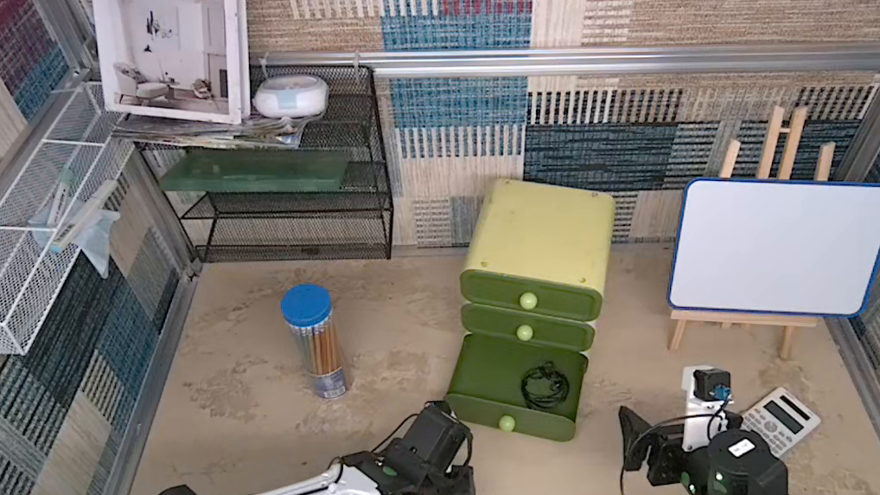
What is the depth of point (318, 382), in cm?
99.4
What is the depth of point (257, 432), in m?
1.012
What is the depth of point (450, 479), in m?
0.820
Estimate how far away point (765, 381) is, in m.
1.048
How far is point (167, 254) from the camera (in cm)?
121.2
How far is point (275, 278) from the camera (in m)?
1.203
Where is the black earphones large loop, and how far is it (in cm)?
(526, 379), 103.5 cm
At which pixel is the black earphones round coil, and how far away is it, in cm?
(543, 385), 103.3 cm
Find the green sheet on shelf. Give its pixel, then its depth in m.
(190, 173), 1.022 m
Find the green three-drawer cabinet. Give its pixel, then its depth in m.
(532, 279), 0.888 m
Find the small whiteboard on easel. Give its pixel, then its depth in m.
(749, 251), 0.996 m
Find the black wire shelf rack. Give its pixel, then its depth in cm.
(326, 196), 116.8 cm
